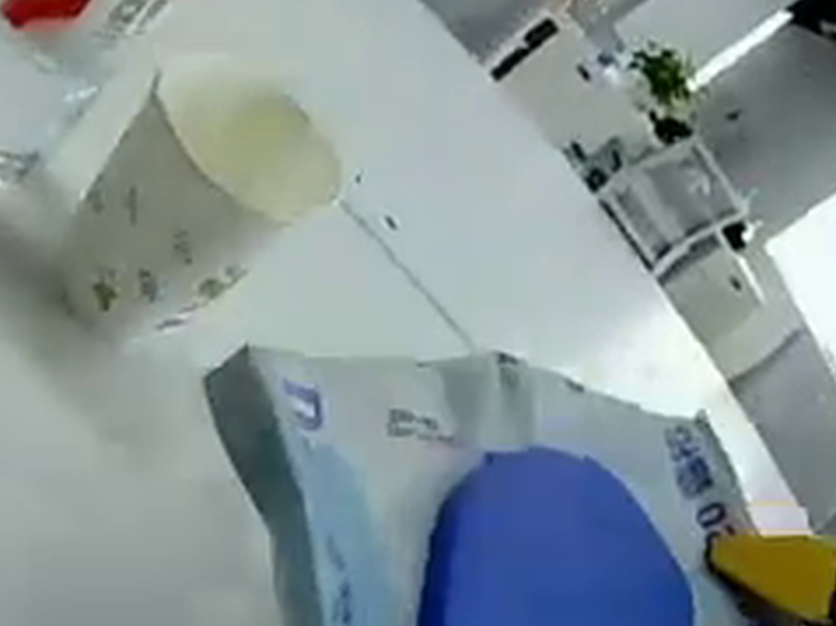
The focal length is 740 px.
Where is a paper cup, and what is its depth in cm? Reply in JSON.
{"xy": [169, 211], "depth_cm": 19.4}
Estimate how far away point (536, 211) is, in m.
0.69
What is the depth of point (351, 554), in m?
0.13
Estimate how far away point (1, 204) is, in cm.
23.4
